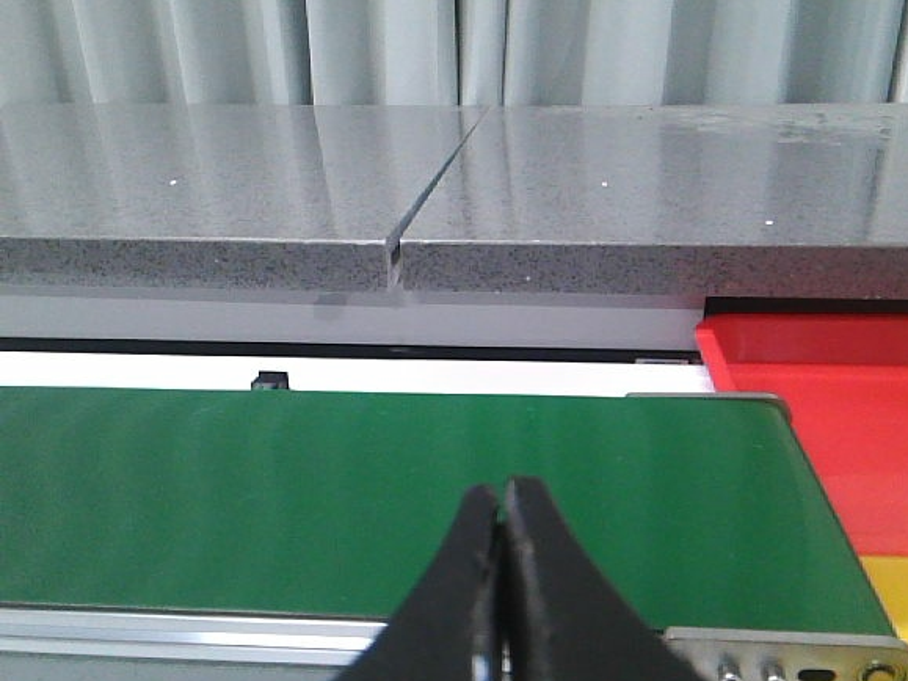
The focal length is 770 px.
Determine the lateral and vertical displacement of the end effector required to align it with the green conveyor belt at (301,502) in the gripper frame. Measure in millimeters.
84 left, 106 down
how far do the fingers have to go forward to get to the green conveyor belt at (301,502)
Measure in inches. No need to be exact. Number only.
7
